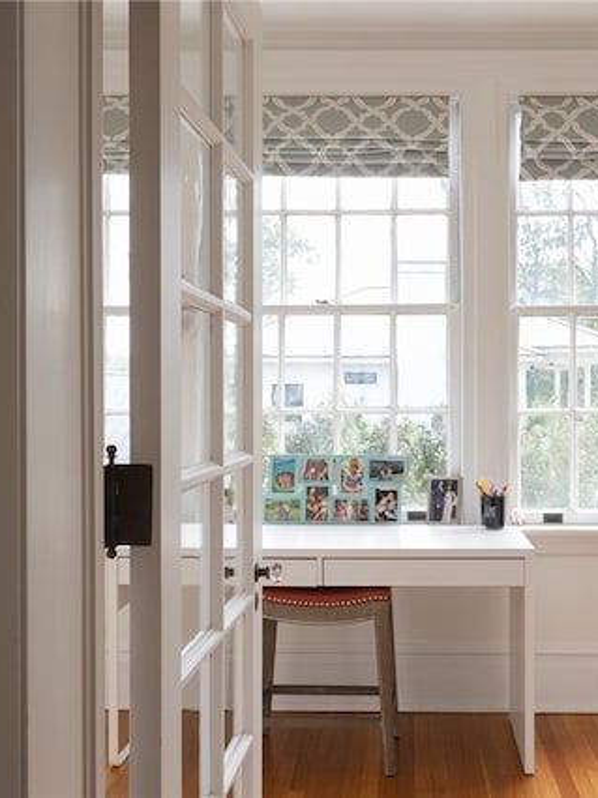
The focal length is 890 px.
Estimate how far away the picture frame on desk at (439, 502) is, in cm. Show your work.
Edges: (443, 476), (443, 522)
Physical size ≈ 19.3 cm
Size in pixels = 522 - 476 = 46 px
Depth = focal length * physical size / size in pixels = 890 * 19.3 / 46 = 373.4 cm
